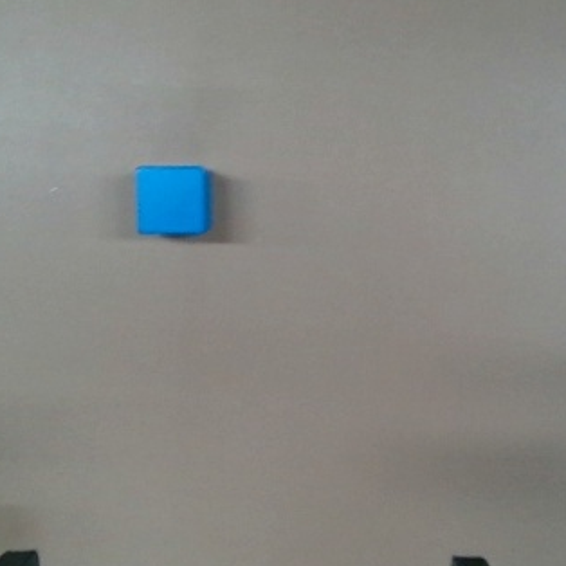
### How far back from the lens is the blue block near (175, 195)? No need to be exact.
roughly 20 in

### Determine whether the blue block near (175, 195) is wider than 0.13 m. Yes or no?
no

